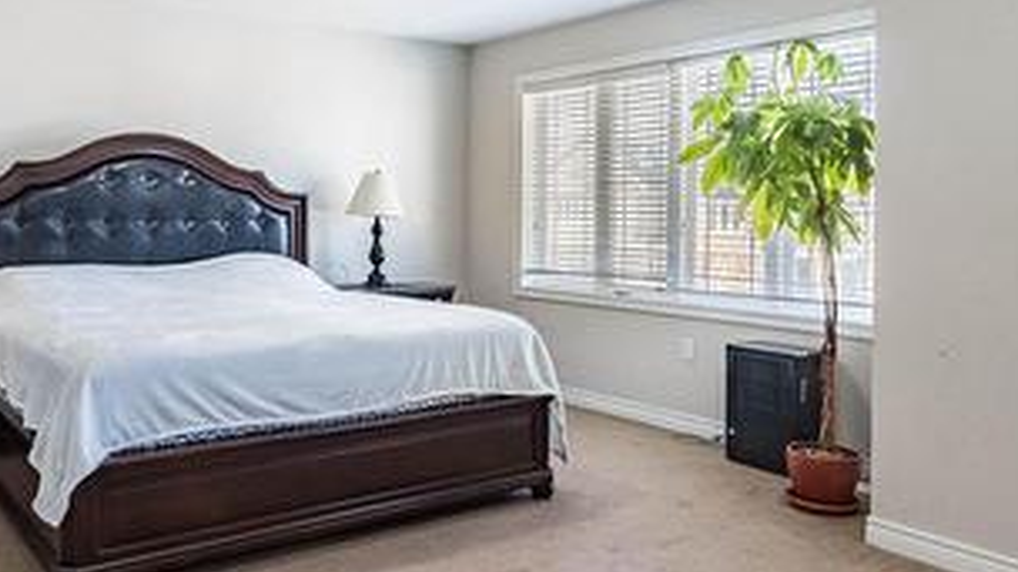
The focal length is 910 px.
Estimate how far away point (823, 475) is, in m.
3.631
